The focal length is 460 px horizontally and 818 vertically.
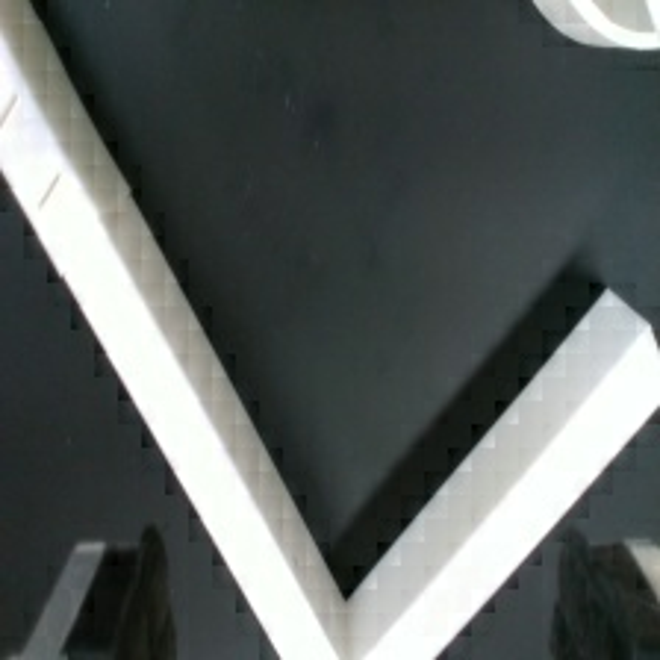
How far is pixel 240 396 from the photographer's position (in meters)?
0.217

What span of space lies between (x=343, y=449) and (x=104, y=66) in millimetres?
139

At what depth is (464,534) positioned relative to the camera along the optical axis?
0.200 meters

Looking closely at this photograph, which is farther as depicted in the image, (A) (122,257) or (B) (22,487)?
(B) (22,487)

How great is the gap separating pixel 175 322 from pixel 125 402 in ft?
0.151

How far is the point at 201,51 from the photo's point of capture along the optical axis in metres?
0.190

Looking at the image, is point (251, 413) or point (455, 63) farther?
point (251, 413)

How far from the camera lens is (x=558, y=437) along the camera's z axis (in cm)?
19.2

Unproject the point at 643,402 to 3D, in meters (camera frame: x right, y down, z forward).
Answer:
(0.125, 0.018, 0.189)

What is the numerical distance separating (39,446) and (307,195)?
143 millimetres

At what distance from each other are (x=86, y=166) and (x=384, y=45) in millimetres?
119

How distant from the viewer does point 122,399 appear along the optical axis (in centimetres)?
21.7

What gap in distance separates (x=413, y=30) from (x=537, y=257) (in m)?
0.079

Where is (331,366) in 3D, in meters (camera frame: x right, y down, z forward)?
(-0.001, 0.011, 0.215)

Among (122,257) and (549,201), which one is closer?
(122,257)

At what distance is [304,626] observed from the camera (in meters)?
0.206

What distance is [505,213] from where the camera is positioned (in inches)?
8.04

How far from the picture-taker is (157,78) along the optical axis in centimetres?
19.1

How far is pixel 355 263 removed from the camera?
0.678ft

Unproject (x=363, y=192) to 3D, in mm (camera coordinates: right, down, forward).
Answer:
(13, -32, 201)

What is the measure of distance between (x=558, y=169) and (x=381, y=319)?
0.275 ft
